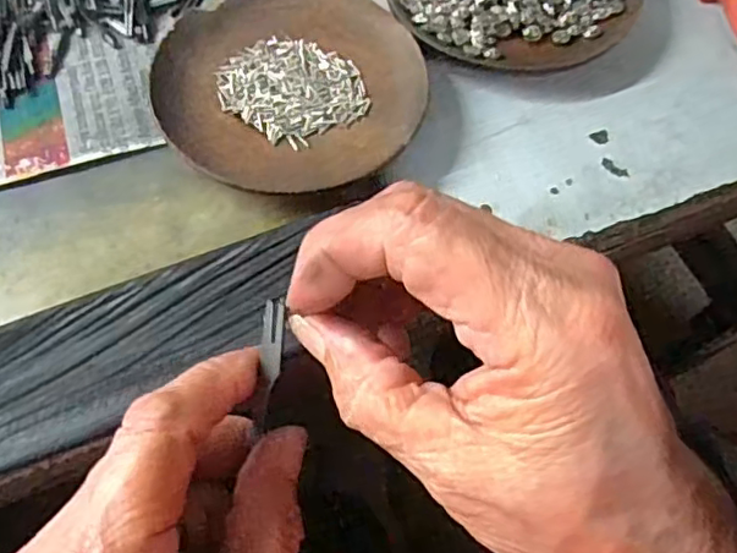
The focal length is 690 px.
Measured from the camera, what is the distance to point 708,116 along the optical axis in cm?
30.8

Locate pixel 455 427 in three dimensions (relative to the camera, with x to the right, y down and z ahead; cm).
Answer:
(1.9, 3.4, 16.5)

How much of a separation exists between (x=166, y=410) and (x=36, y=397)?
97mm

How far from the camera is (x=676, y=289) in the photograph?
79.0cm

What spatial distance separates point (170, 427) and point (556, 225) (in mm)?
179

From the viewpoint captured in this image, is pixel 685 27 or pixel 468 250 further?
pixel 685 27

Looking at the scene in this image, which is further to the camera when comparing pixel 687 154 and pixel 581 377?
pixel 687 154

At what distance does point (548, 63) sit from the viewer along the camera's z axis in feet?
1.024

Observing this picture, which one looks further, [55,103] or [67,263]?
[55,103]

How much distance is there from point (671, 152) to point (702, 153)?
0.040 feet

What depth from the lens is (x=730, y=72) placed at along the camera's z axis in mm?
318

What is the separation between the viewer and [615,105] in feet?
1.015

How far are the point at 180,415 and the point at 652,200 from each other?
211 millimetres

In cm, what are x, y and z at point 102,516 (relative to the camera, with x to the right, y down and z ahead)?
(-5.8, 5.1, 14.9)

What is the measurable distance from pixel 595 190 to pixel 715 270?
0.552 m

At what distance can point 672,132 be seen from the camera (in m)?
0.305

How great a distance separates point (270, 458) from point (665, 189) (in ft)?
0.643

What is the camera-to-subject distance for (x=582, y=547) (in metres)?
0.162

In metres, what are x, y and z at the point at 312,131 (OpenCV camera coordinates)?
(-0.024, -0.061, 0.286)

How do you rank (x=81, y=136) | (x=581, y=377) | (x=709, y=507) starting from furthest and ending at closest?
(x=81, y=136)
(x=709, y=507)
(x=581, y=377)

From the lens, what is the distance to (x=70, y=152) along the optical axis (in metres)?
0.283

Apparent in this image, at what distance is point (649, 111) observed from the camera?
30.9 centimetres

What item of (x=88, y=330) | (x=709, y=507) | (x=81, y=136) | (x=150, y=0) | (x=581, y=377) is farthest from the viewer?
(x=150, y=0)
